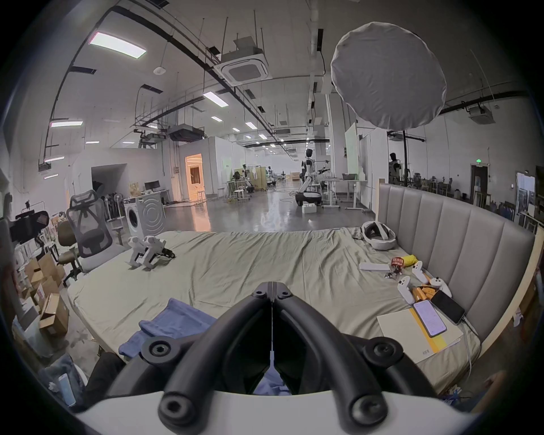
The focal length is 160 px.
point (264, 93) or point (228, 88) farther away ... point (264, 93)
point (189, 226) depth (from camera) ... 3.40 m
spatial distance point (264, 93) to point (189, 226) ... 6.85 m
camera proximity point (198, 169) vs point (144, 216) ... point (144, 216)
straight-line distance point (262, 182) to point (144, 216) ... 5.59 m
depth reading for point (262, 182) ... 7.30 m
point (201, 138) depth value ... 6.87 m
